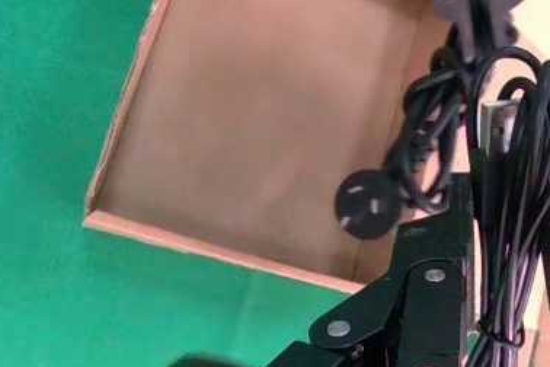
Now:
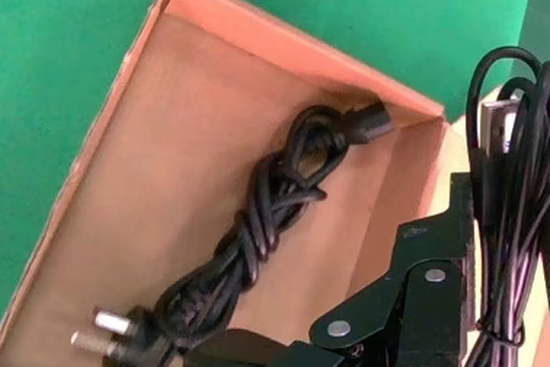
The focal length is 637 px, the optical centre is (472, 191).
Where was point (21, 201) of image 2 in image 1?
[106, 53]
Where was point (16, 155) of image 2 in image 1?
[100, 14]
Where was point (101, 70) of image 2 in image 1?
out of view
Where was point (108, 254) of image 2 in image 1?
[181, 100]
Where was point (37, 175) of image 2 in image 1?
[118, 32]
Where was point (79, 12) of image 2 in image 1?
out of view
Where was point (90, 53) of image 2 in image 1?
out of view
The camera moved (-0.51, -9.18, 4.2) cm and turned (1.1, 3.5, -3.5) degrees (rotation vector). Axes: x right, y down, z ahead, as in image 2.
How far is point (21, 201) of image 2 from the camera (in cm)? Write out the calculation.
In image 1: (106, 53)
Lens distortion: too large to triangulate
Depth ≈ 31.4 cm
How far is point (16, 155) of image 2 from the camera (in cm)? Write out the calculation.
In image 1: (100, 14)
Lens distortion: small
Without the rotation = (100, 14) rotated by (-1.1, -3.5, 3.5) degrees = (60, -4)
Parallax in y = -4 - 155 = -159 px
Pixels from centre = -4 - 191 = -195 px
Depth = (focal length · move down - pixels from centre · move ahead) / parallax = (637 · (-9.18) - (-195) · 4.2) / (-159) = (-5847.66 - (-819)) / (-159) = -5028.66 / (-159) = 31.6 cm
